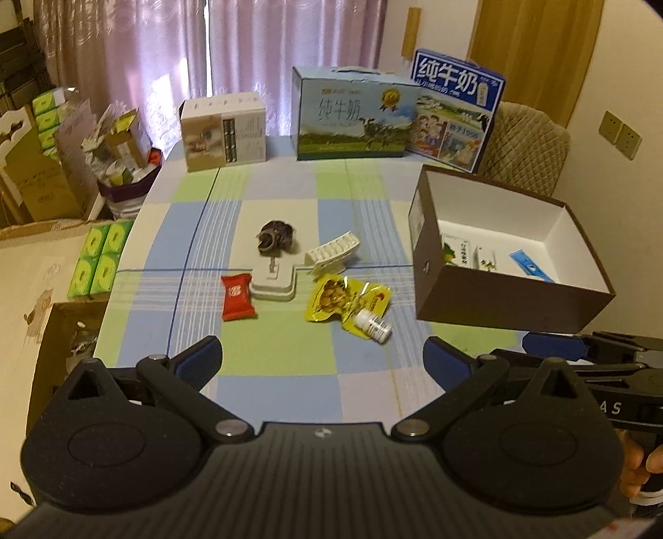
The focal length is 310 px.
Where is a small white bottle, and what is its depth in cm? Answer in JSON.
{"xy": [374, 326], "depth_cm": 39.4}
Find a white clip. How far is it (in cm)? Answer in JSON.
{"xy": [332, 253], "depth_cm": 45.7}
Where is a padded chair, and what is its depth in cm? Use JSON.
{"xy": [526, 145], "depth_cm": 78.0}
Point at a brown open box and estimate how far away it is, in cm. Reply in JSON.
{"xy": [502, 303], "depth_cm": 38.1}
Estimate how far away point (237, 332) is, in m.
0.399
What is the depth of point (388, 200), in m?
0.622
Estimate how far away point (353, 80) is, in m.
0.566
